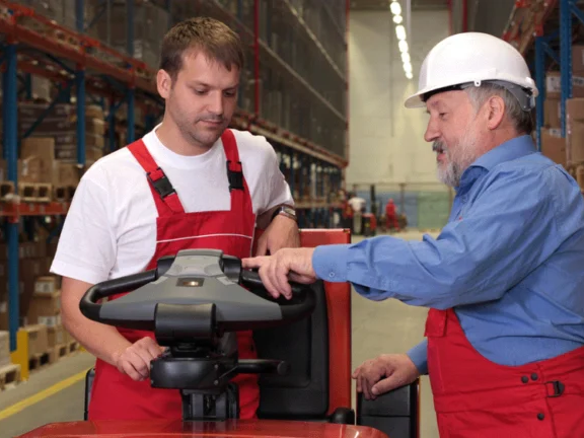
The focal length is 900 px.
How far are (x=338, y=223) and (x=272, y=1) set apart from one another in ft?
51.0

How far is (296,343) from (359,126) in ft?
106

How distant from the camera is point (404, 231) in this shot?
112 feet

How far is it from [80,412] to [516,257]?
4.98 metres

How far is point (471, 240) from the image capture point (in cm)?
214

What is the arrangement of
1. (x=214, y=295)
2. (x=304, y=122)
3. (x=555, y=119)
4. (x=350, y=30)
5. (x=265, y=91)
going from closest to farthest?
(x=214, y=295)
(x=555, y=119)
(x=265, y=91)
(x=304, y=122)
(x=350, y=30)

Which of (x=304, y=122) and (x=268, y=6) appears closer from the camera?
(x=268, y=6)

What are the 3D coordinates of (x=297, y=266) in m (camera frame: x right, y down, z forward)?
(0.01, 0.11, 2.17)

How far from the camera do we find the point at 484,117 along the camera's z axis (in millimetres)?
2408

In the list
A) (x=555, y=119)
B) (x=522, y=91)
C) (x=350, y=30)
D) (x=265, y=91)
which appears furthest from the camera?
(x=350, y=30)

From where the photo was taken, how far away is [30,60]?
9928mm

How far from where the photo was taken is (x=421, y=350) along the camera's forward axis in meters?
2.82

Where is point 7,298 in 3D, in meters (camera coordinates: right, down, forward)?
(-2.67, 0.75, 8.46)

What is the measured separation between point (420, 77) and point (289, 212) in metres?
0.69

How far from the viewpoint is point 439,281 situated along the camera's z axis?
7.00ft

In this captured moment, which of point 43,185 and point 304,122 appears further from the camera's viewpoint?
point 304,122

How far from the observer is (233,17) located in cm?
1339

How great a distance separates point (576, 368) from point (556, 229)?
37cm

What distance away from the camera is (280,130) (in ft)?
56.6

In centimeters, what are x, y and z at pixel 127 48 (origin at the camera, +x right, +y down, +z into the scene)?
(-188, -195, 1030)

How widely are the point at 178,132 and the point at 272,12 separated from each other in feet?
48.8

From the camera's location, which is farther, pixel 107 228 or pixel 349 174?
pixel 349 174

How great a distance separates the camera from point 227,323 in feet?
6.27
